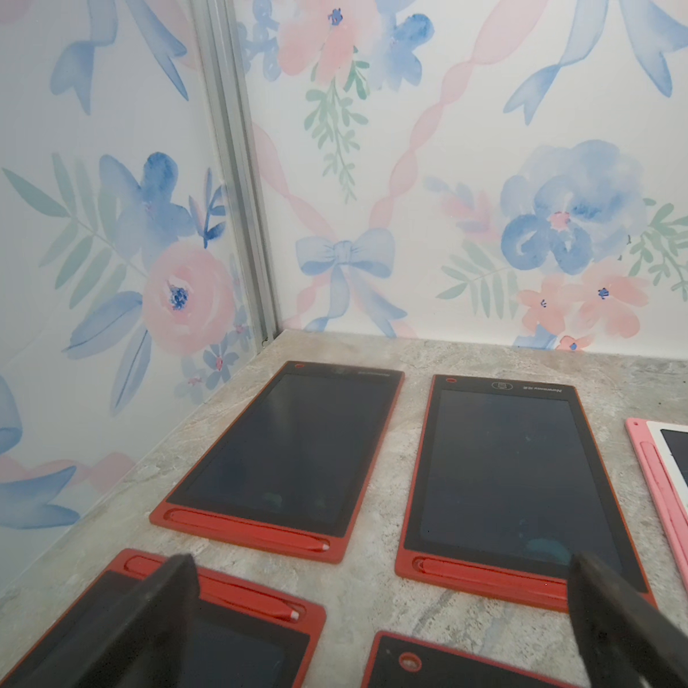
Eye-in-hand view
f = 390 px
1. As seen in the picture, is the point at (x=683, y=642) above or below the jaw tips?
below
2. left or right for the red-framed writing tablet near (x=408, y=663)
right
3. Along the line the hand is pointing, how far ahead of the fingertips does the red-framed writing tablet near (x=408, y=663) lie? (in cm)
4.2cm
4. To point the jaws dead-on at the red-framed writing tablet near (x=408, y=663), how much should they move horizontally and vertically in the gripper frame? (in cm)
right 1.3cm / down 12.6cm
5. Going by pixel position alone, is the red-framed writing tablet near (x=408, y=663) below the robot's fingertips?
yes
